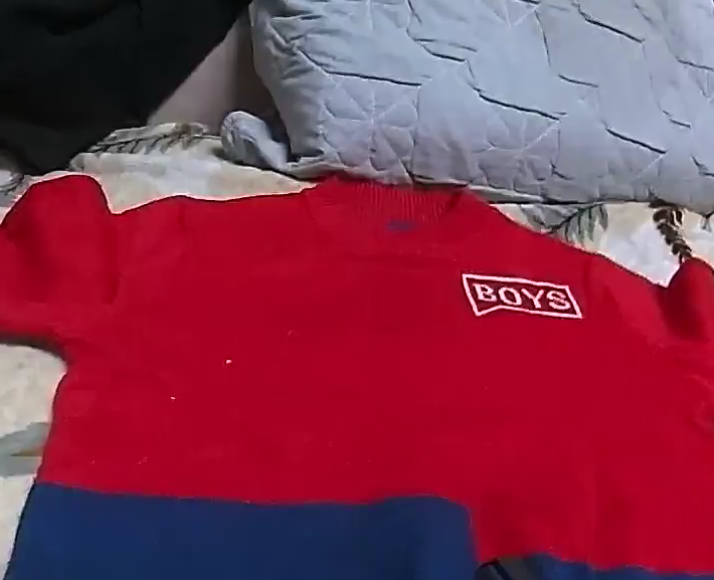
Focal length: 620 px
Input: Who's closer to the camera, pixel (6, 420) or pixel (343, 80)?
[A] pixel (343, 80) [B] pixel (6, 420)
Output: B
Input: Who's closer to the camera, pixel (5, 260) or pixel (626, 14)?
[A] pixel (5, 260) [B] pixel (626, 14)
Output: A
Input: Who's closer to the camera, pixel (449, 381) or pixel (44, 456)?
[A] pixel (44, 456) [B] pixel (449, 381)
Output: A
Input: Quick sanity check: pixel (318, 512) more than 16 cm out from the camera?
[A] No [B] Yes
Output: B
Input: How far off is pixel (5, 260) from pixel (318, 512)?
[A] 38 cm [B] 26 cm
Output: B
